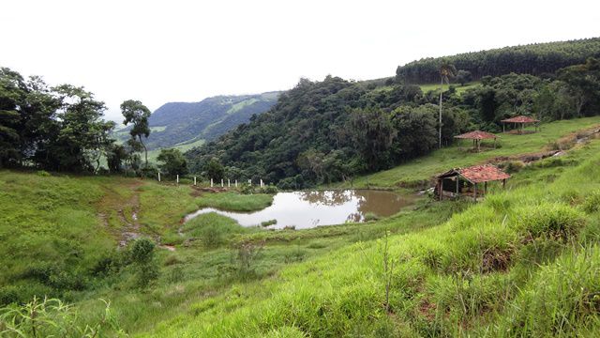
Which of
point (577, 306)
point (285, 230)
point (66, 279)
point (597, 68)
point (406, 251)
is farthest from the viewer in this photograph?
point (597, 68)

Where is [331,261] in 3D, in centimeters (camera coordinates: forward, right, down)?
(727, 68, 201)

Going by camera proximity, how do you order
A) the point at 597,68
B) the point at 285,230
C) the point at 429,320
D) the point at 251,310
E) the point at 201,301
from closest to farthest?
the point at 429,320 < the point at 251,310 < the point at 201,301 < the point at 285,230 < the point at 597,68

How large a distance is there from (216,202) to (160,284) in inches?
707

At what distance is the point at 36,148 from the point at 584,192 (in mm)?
33362

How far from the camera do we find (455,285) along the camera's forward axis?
332 cm

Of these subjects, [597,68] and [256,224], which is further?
[597,68]

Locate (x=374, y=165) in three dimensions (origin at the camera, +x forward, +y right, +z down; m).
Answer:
(49.25, 11.00, -0.48)

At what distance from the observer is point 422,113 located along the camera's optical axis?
4750 centimetres

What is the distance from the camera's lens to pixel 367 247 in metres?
7.73

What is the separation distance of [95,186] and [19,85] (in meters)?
10.5

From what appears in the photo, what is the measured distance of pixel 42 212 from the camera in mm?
18484

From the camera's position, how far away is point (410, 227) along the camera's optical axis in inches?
477

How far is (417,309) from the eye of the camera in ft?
11.6

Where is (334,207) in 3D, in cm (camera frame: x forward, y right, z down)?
(3108, 319, 362)

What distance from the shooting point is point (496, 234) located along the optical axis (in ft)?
15.0

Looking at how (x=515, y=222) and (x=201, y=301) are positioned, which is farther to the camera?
(x=201, y=301)

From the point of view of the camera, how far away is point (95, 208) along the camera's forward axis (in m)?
22.2

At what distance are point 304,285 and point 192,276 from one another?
9532mm

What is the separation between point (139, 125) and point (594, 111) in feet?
199

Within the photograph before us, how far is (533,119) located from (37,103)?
175ft

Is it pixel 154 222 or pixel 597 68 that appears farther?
pixel 597 68

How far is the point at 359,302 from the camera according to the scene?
12.6 feet
